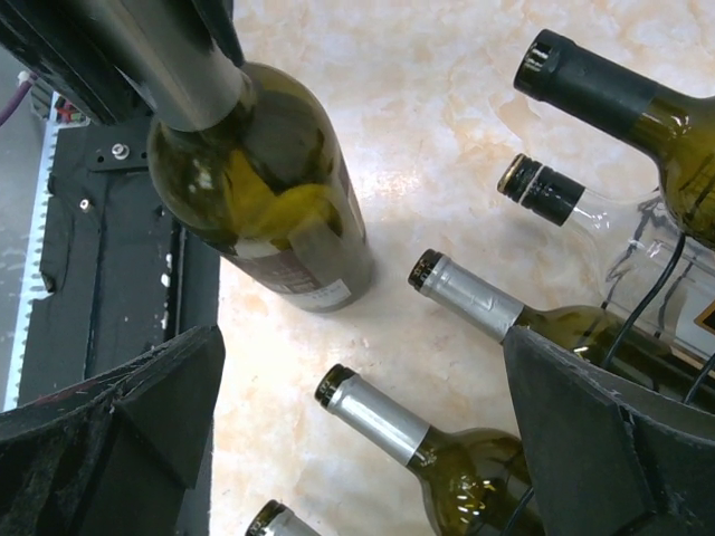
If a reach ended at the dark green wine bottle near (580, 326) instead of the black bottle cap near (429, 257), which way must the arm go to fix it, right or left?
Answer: left
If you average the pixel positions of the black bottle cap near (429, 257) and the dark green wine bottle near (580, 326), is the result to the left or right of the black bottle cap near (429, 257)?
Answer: right
